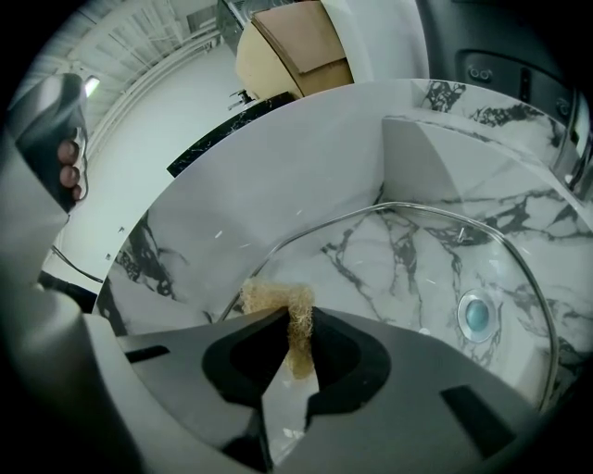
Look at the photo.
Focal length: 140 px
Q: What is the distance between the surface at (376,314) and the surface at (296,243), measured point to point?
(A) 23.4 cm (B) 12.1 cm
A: (B)
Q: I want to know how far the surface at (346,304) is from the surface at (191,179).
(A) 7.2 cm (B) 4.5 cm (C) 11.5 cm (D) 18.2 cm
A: (D)
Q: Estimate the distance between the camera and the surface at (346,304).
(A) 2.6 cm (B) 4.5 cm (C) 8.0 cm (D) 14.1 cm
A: (D)
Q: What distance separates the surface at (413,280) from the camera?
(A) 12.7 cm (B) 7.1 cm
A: (A)
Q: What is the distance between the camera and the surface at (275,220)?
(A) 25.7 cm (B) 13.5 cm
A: (B)
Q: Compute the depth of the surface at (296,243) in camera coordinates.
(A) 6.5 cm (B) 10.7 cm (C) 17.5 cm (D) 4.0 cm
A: (C)
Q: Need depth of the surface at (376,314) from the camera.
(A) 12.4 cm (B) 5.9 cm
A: (A)
